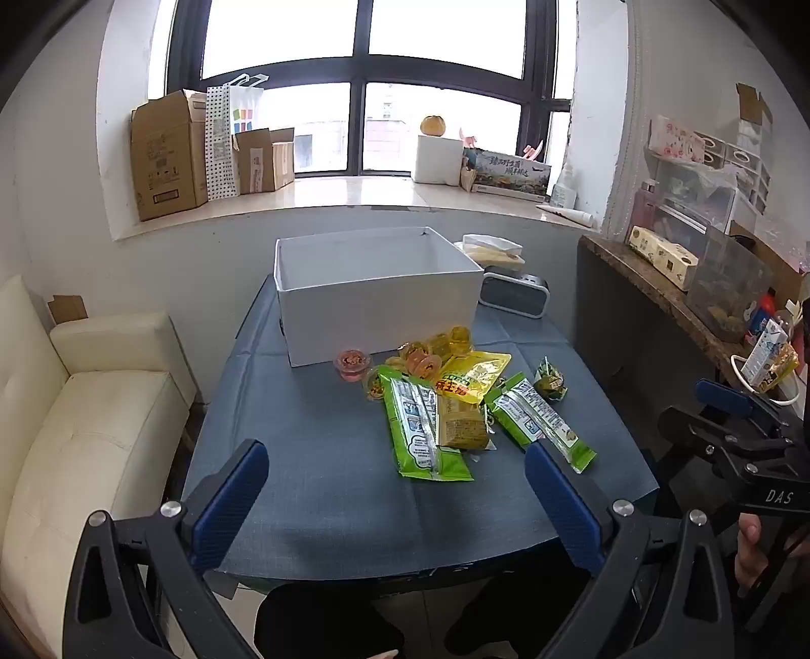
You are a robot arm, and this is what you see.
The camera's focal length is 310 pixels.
Camera distance of the yellow packet seen at (x=471, y=378)? Tell me briefly.
Answer: 387 millimeters or so.
Camera distance of the small tan packet seen at (x=462, y=429)? Tell me briefly.
Answer: 299 millimeters or so.
Camera distance of the white box? Tell me briefly.
Answer: 395 millimeters or so.
Camera distance of the blue-covered tabletop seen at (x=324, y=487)? Tell me briefly.
Answer: 287 millimeters or so.
Determine whether the small tan packet seen at (x=462, y=429) is wider than 30 millimeters.
Answer: Yes.
